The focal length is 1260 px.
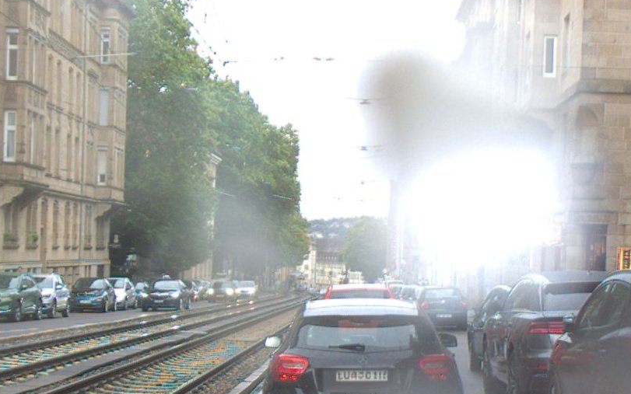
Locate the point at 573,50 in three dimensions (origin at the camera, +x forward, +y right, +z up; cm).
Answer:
(4148, 844, 456)

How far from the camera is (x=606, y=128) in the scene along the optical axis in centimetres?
3963

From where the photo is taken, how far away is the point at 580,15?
40659 millimetres

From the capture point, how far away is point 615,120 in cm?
3959

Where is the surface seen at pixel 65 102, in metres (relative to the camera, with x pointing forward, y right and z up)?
(69.12, -13.61, 4.88)

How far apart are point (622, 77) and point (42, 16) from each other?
99.6 ft

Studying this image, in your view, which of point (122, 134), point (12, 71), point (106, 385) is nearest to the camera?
point (106, 385)

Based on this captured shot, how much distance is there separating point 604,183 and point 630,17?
5013 millimetres

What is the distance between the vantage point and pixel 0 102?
56.4m

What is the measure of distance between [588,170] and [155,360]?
1990 centimetres

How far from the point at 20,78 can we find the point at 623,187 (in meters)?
29.2

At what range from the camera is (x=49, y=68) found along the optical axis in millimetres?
66148

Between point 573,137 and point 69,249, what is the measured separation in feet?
123

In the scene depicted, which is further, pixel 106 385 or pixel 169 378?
pixel 169 378

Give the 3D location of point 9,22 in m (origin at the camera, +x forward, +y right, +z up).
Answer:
(57.09, -13.71, 7.44)

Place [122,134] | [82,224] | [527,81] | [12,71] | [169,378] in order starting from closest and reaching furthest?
[169,378], [527,81], [12,71], [82,224], [122,134]

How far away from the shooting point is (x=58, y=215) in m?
68.1

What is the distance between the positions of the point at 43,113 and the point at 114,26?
737 inches

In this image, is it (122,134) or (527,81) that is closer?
(527,81)

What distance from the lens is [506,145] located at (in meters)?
56.5

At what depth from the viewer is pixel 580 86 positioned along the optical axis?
39620 mm

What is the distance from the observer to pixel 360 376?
402 inches
